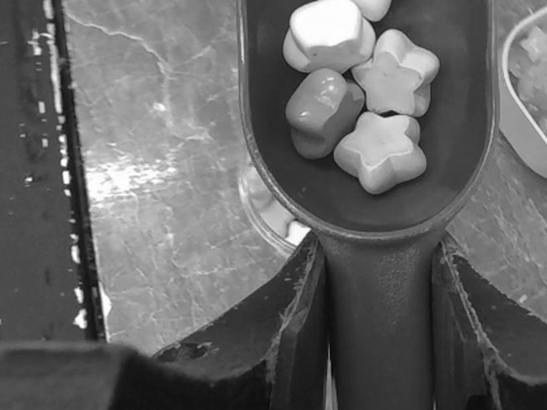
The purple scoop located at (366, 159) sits 139 millimetres from the camera.
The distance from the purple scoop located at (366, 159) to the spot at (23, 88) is 259 millimetres.
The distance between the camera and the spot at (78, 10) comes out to 351 millimetres.
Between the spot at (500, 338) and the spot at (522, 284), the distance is 273 millimetres.
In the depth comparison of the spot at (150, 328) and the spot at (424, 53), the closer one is the spot at (424, 53).
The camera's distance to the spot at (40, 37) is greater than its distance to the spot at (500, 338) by 271 millimetres.
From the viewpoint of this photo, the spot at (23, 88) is 341 millimetres away.
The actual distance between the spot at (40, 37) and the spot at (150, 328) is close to 173 millimetres.
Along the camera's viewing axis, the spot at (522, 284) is 323 millimetres out.
